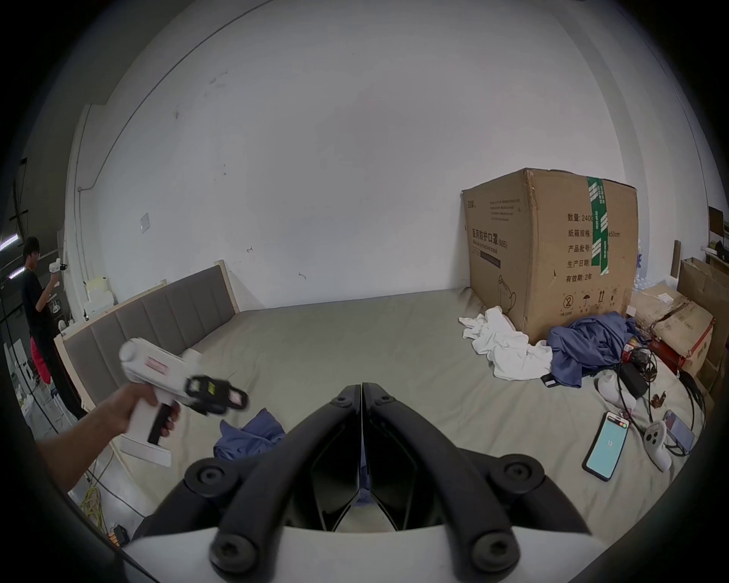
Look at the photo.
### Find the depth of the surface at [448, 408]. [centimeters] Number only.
40.4

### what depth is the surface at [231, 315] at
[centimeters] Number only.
129.1

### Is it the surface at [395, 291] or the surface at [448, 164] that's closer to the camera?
surface at [448, 164]

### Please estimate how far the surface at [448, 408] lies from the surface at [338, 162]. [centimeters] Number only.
112.7

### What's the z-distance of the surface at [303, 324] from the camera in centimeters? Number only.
96.9

